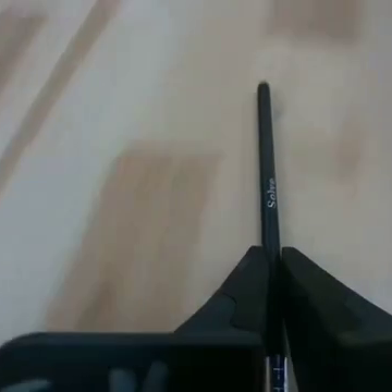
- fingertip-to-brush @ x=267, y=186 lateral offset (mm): left: 2
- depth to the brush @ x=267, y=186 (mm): 109
